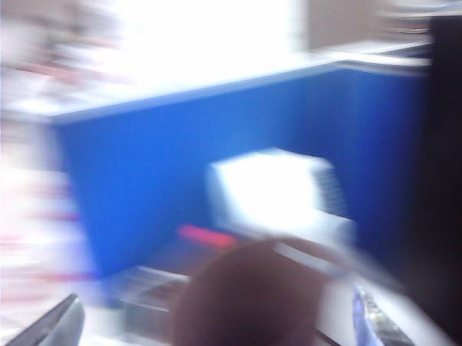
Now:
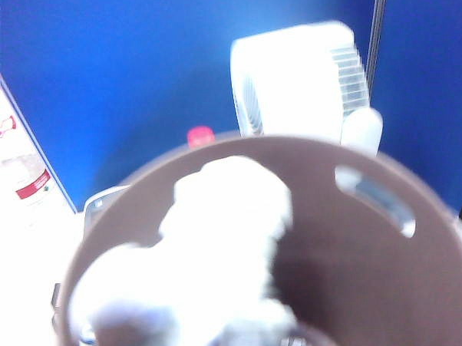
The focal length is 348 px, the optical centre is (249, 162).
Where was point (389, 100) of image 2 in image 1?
[347, 197]
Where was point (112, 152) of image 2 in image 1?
[134, 253]
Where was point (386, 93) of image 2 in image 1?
[345, 193]
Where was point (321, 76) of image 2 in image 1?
[291, 188]
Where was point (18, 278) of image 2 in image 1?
out of view
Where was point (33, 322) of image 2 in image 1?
out of view
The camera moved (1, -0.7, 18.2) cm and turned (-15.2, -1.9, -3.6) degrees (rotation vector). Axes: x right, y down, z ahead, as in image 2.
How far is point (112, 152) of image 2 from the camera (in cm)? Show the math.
Match in image 1: (134, 253)
Lens distortion: small
Without the rotation = (134, 253) rotated by (15.2, 1.9, 3.6) degrees = (148, 152)
Disparity in x = 148 - 112 = 36 px
Pixels from centre = 148 - 249 = -101 px
Depth = (focal length * move right - pixels from centre * move ahead) / disparity = (348 * 1 - (-101) * 18.2) / 36 = (348 - (-1838.2)) / 36 = 2186.2 / 36 = 60.7 cm
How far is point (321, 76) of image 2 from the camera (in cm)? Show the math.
Match in image 1: (291, 188)
Lens distortion: small
Without the rotation = (291, 188) rotated by (15.2, 1.9, 3.6) degrees = (305, 98)
Disparity in y = 98 - 76 = 22 px
Pixels from centre = 98 - 162 = -64 px
Depth = (focal length * move down - pixels from centre * move ahead) / disparity = (348 * (-0.7) - (-64) * 18.2) / 22 = (-243.6 - (-1164.8)) / 22 = 921.2 / 22 = 41.9 cm
